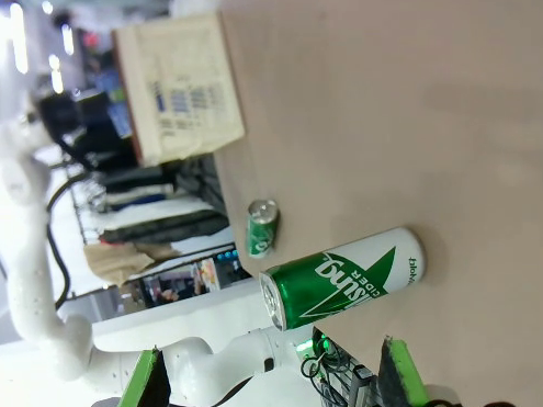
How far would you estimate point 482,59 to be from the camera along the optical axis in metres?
0.215

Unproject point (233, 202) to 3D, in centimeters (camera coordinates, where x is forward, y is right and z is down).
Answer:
(101.0, -9.7, -0.3)

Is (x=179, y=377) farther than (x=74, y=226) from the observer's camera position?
No

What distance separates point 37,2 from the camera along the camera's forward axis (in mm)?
1409

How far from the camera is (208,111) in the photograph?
2.368 feet

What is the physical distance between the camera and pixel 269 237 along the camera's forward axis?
0.715 m

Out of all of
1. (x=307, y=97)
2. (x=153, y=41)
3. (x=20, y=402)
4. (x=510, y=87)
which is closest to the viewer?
(x=510, y=87)

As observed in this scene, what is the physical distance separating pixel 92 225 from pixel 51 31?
10.453 feet

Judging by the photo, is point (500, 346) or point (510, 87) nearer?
point (510, 87)

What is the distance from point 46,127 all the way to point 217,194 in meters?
1.069

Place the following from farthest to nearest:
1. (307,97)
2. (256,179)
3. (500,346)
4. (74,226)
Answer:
1. (74,226)
2. (256,179)
3. (307,97)
4. (500,346)

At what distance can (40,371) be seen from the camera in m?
1.584

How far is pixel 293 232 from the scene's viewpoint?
634 millimetres

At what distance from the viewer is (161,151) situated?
713mm

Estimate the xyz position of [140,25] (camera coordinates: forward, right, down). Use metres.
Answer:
(0.644, -0.229, -0.320)

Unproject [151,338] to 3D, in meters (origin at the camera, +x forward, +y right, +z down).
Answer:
(1.733, -0.554, 0.622)

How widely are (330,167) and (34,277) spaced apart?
653mm

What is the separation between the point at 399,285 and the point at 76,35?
4.549m

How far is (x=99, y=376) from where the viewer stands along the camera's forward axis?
0.806 m

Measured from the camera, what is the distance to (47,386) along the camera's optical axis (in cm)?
159.0

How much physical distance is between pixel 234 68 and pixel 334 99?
14.23 inches

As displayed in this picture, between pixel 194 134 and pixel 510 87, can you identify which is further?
pixel 194 134

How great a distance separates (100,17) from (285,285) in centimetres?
355.6
